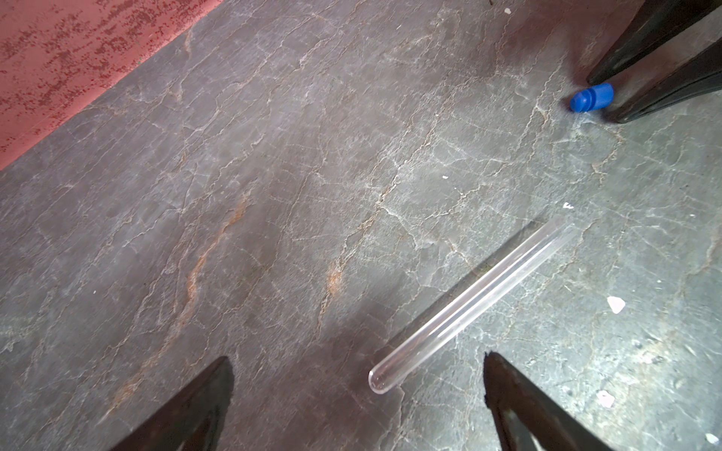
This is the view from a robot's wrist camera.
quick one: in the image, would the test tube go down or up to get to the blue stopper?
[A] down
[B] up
B
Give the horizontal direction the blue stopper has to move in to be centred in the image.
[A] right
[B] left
B
